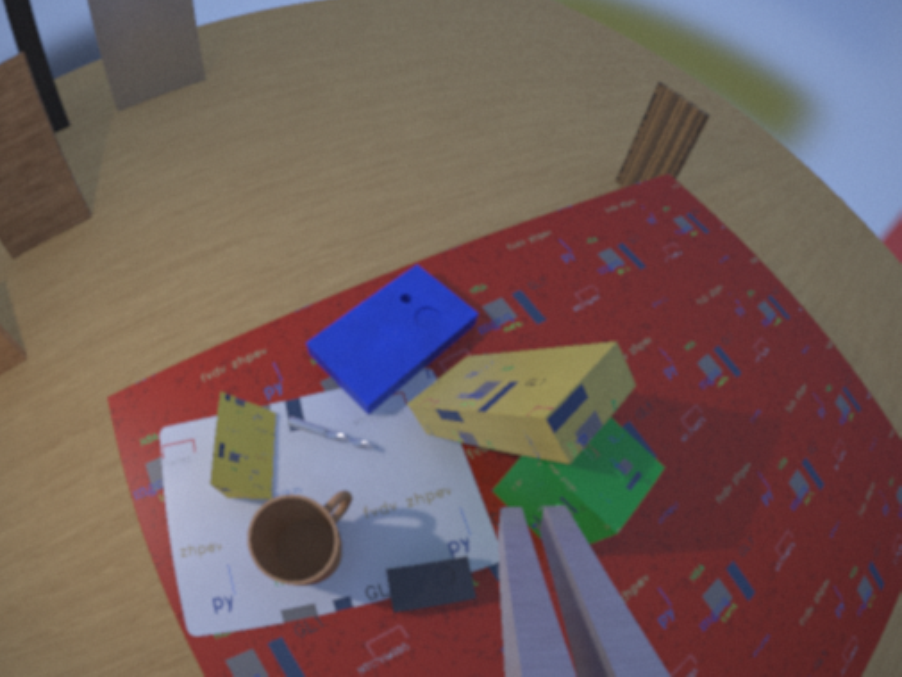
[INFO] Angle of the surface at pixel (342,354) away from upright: 90 degrees
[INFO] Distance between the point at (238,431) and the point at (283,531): 12.1 cm
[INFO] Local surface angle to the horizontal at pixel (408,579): 0 degrees
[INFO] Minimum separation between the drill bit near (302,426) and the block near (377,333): 3.3 cm
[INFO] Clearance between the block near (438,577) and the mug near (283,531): 4.6 cm
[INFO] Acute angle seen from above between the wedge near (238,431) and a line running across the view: 84 degrees
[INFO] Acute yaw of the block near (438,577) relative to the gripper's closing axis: 11 degrees
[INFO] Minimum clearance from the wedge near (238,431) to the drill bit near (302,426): 1.6 cm
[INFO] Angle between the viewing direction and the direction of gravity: 34 degrees
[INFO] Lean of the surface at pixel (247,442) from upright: 43 degrees
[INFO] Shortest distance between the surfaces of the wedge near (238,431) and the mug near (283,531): 3.4 cm
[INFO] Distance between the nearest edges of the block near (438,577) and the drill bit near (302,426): 13.7 cm
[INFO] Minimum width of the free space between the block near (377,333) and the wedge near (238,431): 8.2 cm
